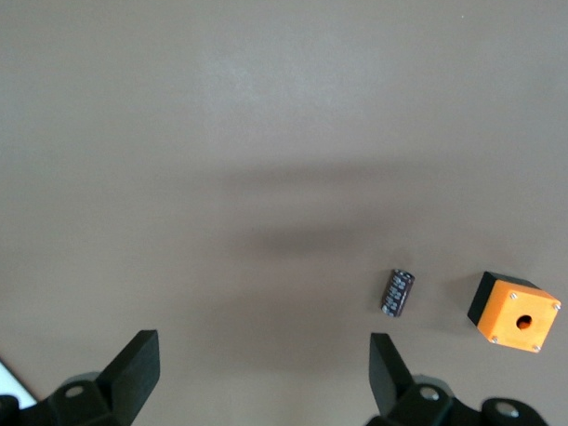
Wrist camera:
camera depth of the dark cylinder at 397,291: 50 centimetres
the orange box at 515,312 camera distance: 46 centimetres
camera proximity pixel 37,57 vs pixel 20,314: Pixel 37,57
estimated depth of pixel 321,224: 50 centimetres
